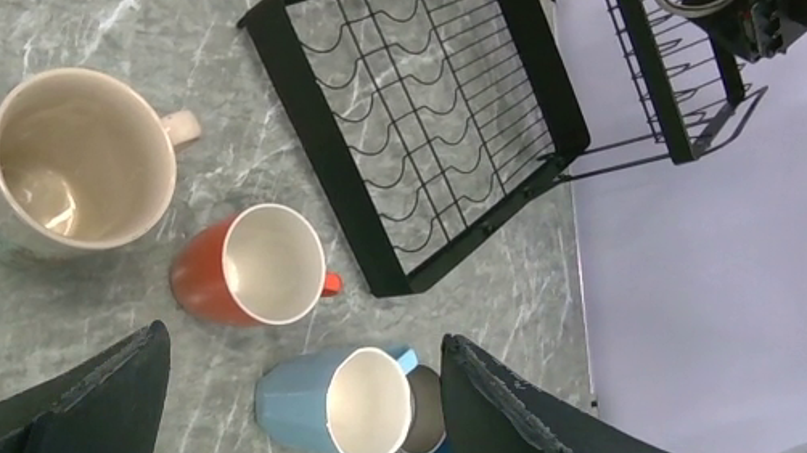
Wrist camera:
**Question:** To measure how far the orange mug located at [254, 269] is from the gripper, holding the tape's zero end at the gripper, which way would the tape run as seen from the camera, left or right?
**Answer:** Left.

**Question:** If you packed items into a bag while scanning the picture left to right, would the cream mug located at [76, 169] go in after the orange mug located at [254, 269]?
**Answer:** No.

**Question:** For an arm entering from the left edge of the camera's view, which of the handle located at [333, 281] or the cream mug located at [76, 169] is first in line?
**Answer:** The cream mug.

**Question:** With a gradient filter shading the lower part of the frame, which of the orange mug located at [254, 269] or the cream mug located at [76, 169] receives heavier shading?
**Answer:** The orange mug.

